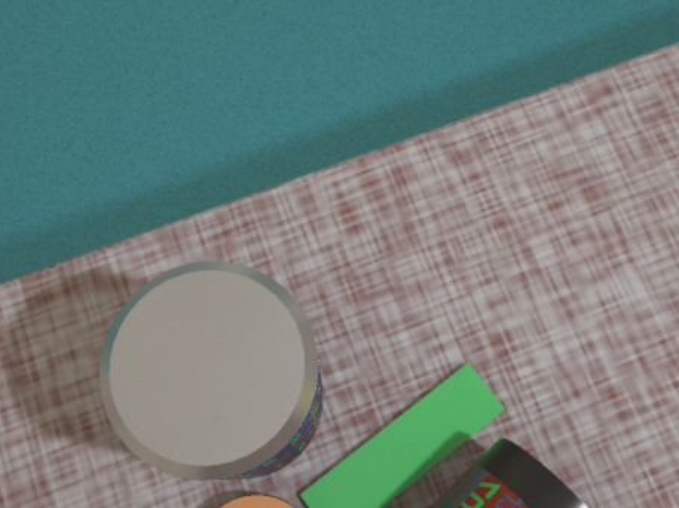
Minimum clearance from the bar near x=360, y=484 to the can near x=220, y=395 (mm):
13mm
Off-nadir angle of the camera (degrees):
15°
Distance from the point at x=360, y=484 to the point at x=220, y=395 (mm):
128mm
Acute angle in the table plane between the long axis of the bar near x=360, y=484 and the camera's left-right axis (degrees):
37°
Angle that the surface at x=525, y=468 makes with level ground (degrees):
41°
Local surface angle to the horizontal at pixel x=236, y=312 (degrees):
0°
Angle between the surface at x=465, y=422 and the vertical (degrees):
90°
